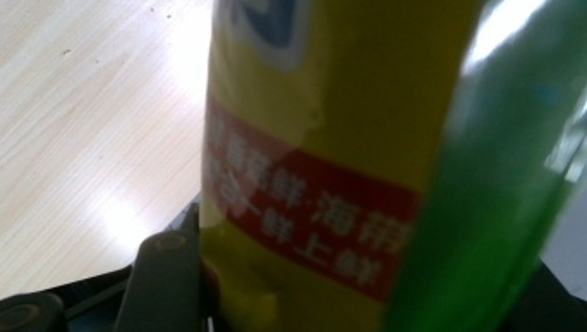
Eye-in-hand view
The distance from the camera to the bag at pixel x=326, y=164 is 5.1 cm.
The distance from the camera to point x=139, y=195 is 43.8 cm.
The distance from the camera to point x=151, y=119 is 33.7 cm.
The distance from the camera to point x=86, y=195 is 34.8 cm.
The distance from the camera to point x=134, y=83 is 28.1 cm.
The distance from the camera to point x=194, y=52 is 31.1 cm.
